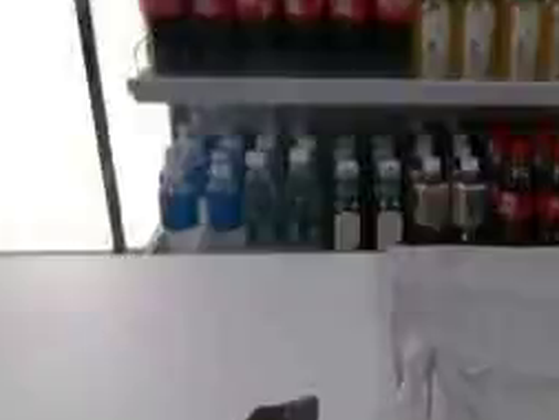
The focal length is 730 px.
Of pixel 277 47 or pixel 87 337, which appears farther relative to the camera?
pixel 277 47

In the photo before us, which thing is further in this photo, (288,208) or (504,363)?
(288,208)

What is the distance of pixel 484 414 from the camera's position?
33.1 centimetres

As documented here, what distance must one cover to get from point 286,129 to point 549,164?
0.488 meters

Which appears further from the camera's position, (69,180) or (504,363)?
(69,180)

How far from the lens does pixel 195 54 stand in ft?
4.028

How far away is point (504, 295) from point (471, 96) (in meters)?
0.794

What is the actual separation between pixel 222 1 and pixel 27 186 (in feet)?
3.581

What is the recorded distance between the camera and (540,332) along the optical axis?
388mm

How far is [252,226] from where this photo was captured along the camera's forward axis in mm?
1306

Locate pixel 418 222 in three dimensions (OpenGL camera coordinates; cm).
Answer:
(24.6, -2.1, -126.6)

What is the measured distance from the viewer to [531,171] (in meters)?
1.220

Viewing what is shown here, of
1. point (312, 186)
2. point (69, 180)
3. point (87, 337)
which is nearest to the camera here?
point (87, 337)

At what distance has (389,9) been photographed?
45.35 inches

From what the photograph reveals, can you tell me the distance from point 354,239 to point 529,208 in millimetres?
313

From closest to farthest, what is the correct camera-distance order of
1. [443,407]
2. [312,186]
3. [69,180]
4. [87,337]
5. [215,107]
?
[443,407] < [87,337] < [312,186] < [215,107] < [69,180]

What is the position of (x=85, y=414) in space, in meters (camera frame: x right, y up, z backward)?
(-0.088, -0.095, -0.359)

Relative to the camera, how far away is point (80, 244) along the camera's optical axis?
2.130 meters

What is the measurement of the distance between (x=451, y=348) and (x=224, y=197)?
909mm

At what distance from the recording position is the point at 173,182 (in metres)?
1.300

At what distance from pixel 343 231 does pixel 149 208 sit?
2.682 feet

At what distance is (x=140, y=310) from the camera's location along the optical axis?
0.442 meters

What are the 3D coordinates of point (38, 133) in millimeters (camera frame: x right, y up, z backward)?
(-594, 191, -2009)
